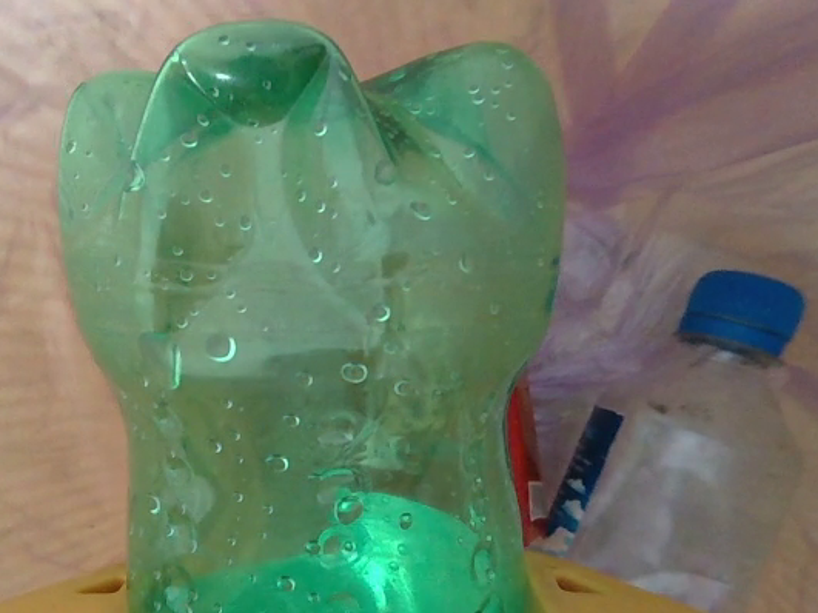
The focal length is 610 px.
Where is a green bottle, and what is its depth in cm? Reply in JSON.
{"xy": [313, 250], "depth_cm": 6.7}
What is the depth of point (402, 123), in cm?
7.3
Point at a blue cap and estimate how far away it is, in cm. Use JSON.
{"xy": [747, 308], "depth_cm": 18.9}
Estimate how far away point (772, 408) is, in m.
0.187
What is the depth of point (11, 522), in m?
0.146
